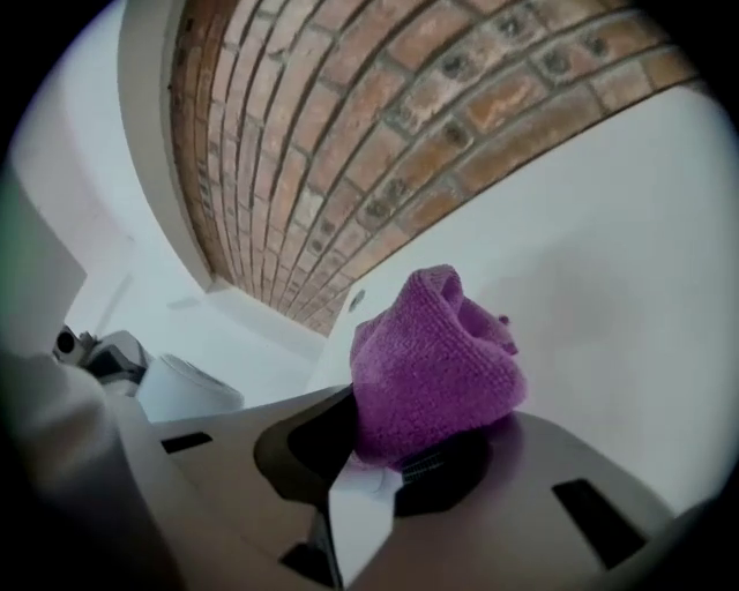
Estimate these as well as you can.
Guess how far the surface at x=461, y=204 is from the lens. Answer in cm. It's roughly 24.0 cm from the lens.
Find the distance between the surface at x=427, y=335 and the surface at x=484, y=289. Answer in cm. approx 11.8 cm
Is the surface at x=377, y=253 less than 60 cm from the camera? yep
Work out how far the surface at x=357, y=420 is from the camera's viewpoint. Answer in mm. I'd say 88 mm.
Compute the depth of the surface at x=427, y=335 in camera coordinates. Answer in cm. That's 7.3 cm.
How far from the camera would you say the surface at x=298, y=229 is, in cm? 39.7 cm.
